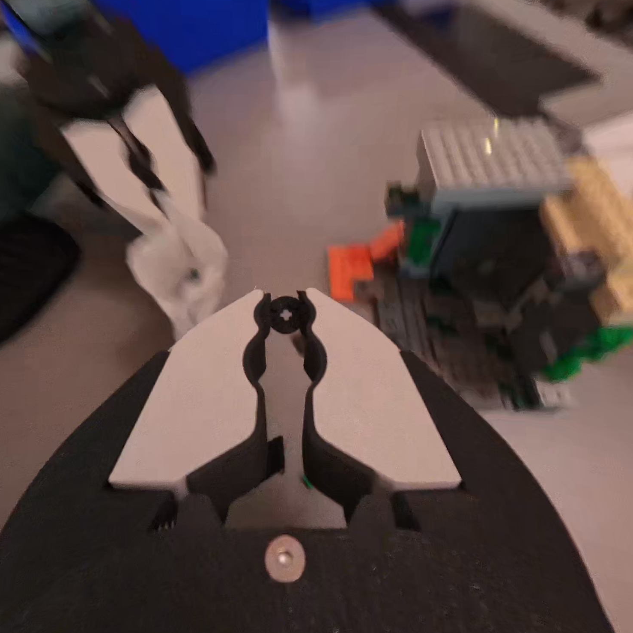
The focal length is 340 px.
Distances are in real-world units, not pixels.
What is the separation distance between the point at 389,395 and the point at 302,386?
5.81 inches

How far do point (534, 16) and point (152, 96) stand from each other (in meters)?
0.543

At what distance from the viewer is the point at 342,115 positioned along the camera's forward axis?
38.0cm

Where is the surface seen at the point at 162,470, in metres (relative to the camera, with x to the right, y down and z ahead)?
(-0.029, 0.029, 0.063)

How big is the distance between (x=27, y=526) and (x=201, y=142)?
8.98 inches

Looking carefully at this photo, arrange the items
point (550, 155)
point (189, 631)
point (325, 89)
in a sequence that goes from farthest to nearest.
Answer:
point (325, 89) > point (550, 155) > point (189, 631)

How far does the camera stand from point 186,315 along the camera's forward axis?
16.4 centimetres

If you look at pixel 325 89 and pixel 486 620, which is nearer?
pixel 486 620

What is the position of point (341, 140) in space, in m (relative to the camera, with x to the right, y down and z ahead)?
(0.023, -0.181, 0.359)

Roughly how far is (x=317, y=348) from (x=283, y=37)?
0.552 m

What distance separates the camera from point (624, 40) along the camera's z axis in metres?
1.890

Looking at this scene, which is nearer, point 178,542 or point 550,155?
point 178,542

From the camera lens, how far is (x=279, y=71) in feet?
1.416

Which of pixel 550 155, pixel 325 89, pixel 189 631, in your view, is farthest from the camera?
pixel 325 89

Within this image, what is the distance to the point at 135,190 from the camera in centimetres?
19.1

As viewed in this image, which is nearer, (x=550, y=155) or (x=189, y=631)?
(x=189, y=631)

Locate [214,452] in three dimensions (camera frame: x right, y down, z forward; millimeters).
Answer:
(-20, 27, 66)

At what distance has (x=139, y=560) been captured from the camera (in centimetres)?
4.7

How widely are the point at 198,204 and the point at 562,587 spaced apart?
212 millimetres

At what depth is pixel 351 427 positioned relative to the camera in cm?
7.5

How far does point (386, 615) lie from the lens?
1.78 inches

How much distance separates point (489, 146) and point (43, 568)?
232mm

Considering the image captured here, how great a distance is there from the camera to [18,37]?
1.288 feet
